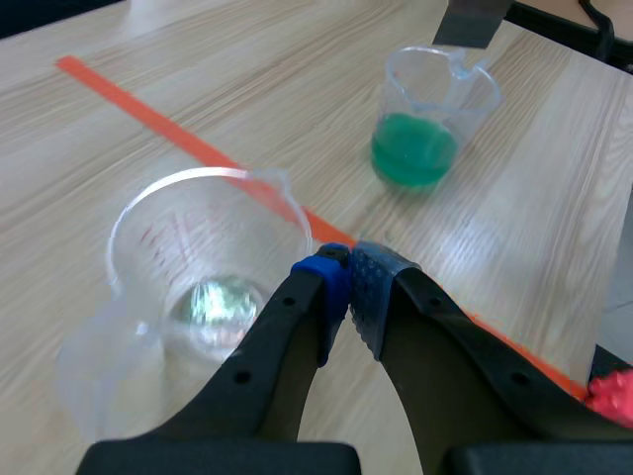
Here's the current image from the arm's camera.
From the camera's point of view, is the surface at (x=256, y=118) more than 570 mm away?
No
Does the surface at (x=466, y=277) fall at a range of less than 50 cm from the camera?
Yes
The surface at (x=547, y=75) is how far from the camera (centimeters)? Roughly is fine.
52 cm
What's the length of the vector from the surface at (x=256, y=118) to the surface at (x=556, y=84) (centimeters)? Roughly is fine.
41 cm
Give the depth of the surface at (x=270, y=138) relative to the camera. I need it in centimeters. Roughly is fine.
36 cm
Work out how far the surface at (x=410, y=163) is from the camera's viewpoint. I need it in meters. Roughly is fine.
0.32 m
